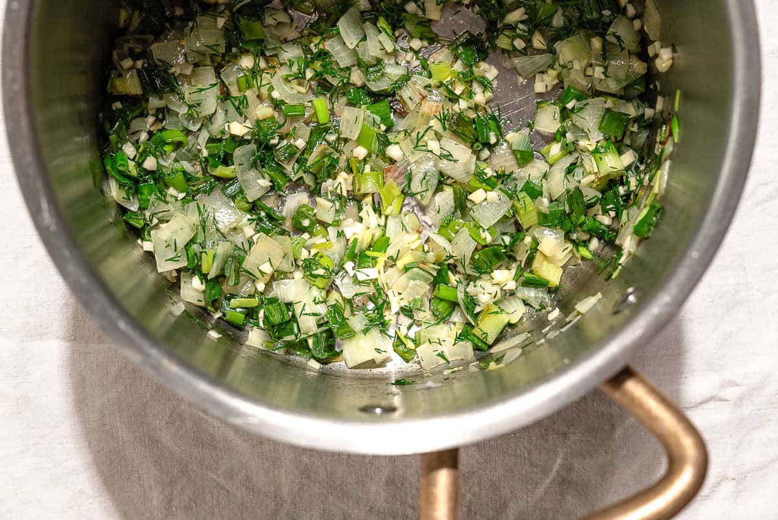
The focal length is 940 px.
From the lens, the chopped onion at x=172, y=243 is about 290 millimetres away.
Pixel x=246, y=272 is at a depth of 298 millimetres.
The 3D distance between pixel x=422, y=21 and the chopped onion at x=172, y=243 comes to 110 millimetres.
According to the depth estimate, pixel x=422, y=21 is 310 millimetres from the camera.
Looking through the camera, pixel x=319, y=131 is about 307 millimetres away.
